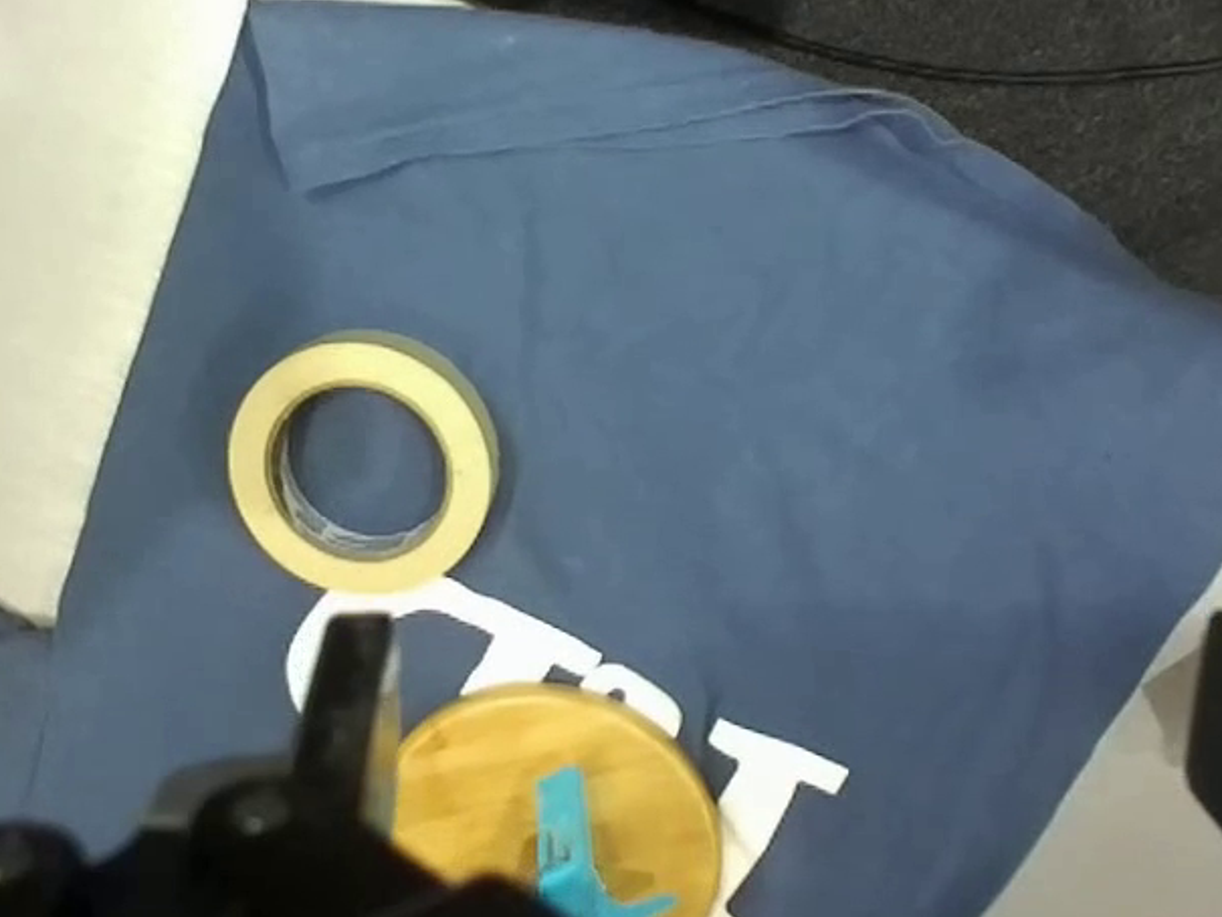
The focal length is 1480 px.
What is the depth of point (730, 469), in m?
0.624
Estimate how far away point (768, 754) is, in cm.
66.0
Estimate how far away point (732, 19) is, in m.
1.300
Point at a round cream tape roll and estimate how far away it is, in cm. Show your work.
Pixel: (338, 556)
Edge pixels: (229, 462), (495, 462)
Size in the image = 495 − 229 = 266 px
Actual size ≈ 11.6 cm
Depth = focal length × actual size / size in the image = 1480 × 11.6 / 266 = 64.5 cm
